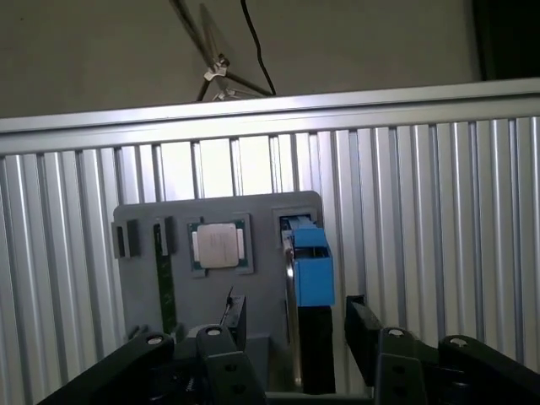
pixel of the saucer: no saucer in view
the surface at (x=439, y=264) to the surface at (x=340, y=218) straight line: 111 mm
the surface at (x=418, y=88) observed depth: 328 mm
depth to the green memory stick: 315 mm
